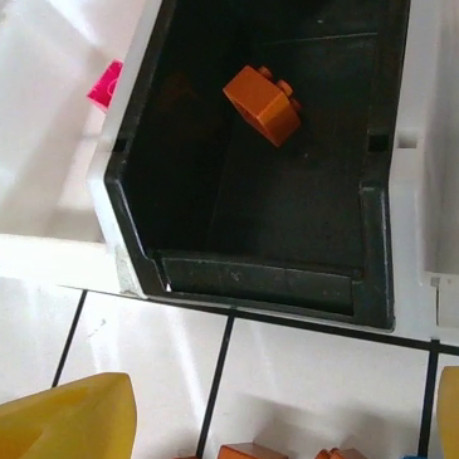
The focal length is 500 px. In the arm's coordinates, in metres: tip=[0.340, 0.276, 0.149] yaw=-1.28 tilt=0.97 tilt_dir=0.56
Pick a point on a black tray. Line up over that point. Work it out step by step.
Black tray: at (248, 278)
Spot straight below the gripper: (401, 429)
Offset right in the image ≈ -0.051 m
Offset up in the image ≈ 0.060 m
Image right, in the arm's axes = (cos(yaw), sin(yaw)) = (cos(-1.28), sin(-1.28)) = (0.287, -0.958)
Image up, in the arm's axes = (-sin(yaw), cos(yaw)) = (0.958, 0.287)
Move = offset right · image right + offset up · image up = -0.051 · (0.287, -0.958) + 0.060 · (0.958, 0.287) = (0.043, 0.066) m
Target = tip + move = (0.340, 0.276) + (0.043, 0.066) = (0.383, 0.342) m
Distance to move = √(0.043² + 0.066²) = 0.079 m
Lined up before the move (within 0.02 m)? 0.079 ≥ 0.02, so no
